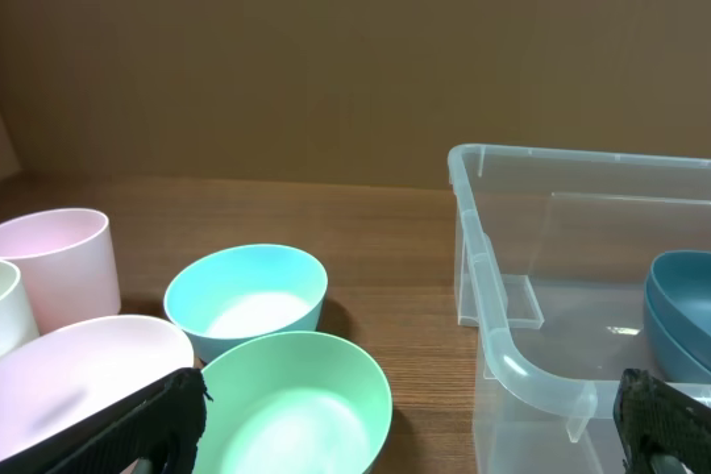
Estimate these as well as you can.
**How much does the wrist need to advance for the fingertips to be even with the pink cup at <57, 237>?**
About 233 mm

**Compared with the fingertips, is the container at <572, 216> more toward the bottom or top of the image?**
Top

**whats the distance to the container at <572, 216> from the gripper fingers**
About 338 mm

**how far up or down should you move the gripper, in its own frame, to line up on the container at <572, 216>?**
84 mm down

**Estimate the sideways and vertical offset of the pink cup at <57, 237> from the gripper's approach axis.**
285 mm left and 77 mm down

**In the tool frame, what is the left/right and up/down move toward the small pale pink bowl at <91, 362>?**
217 mm left and 129 mm down

